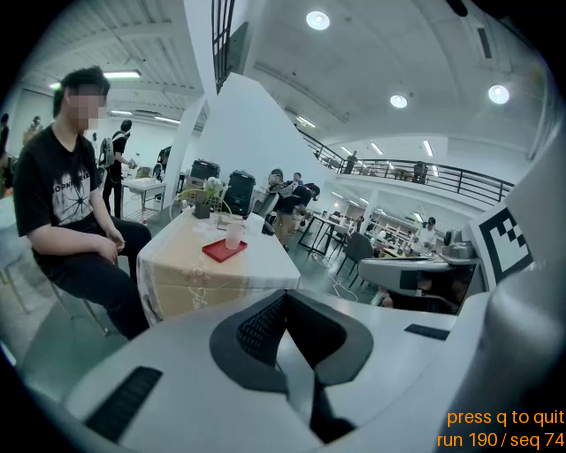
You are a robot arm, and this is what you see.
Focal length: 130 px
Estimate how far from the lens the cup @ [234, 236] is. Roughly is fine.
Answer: 54 cm.
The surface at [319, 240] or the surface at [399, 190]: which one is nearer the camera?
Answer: The surface at [319, 240].
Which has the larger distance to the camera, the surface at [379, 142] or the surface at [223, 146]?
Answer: The surface at [379, 142].
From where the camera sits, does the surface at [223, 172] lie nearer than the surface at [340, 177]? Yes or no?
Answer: Yes.
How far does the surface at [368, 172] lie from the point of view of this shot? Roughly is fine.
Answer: 489 cm.
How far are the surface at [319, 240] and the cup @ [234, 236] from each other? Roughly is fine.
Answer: 275 cm.
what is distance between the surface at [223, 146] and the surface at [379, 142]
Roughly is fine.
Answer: 564 cm.
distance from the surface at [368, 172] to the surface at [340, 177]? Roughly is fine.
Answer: 120 cm.
